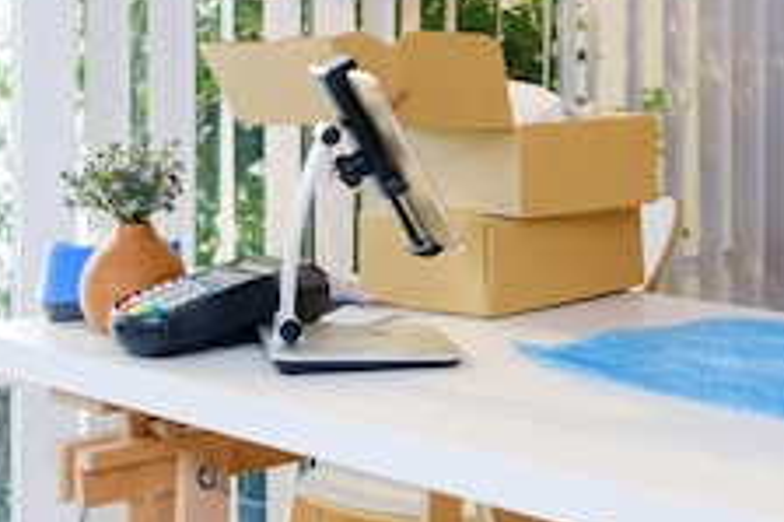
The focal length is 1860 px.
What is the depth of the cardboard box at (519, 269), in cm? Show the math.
Edge pixels: (358, 265), (645, 263)
Physical size ≈ 30.4 cm
Apparent size = √((645 - 358)² + (265 - 263)²) = 287 px
Distance = focal length · physical size / apparent size = 1860 · 30.4 / 287 = 197.0 cm
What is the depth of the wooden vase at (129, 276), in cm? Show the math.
Edge pixels: (82, 318), (176, 248)
Physical size ≈ 11.5 cm
Apparent size = √((176 - 82)² + (318 - 248)²) = 117 px
Distance = focal length · physical size / apparent size = 1860 · 11.5 / 117 = 182.8 cm
